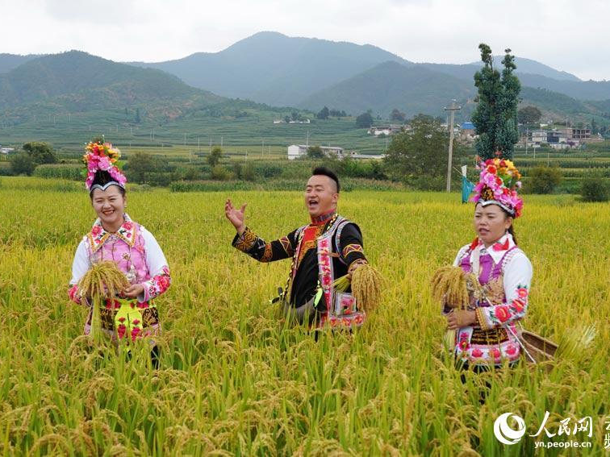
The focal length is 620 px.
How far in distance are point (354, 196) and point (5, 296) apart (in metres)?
25.8

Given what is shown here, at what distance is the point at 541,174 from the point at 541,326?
135 ft

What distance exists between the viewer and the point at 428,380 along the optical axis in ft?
11.7

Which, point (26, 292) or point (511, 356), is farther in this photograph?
point (26, 292)

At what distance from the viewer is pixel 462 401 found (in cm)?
334

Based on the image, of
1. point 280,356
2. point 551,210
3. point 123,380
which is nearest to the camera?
point 123,380

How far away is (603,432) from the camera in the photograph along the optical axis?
9.29 feet

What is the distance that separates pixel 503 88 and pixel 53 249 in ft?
147

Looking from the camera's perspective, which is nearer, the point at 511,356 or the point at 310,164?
the point at 511,356

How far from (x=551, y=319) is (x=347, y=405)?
3223 millimetres

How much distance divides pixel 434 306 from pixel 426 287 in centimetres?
122

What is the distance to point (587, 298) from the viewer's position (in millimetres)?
6664

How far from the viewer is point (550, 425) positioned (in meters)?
2.97

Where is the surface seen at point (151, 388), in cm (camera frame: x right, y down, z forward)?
(-82, 86, 331)

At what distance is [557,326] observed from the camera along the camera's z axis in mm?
5220

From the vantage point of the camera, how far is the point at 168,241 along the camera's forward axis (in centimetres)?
1159

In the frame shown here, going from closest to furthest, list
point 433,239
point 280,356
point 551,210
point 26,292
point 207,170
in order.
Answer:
point 280,356
point 26,292
point 433,239
point 551,210
point 207,170

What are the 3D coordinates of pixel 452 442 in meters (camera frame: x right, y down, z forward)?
(0.65, 0.95, 2.74)

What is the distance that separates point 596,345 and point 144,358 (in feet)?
10.4

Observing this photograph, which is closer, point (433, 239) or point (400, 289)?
point (400, 289)

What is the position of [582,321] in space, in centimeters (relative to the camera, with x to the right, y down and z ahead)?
(222, 75, 494)

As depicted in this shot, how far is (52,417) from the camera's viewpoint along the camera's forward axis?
322cm

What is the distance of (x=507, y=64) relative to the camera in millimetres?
46324
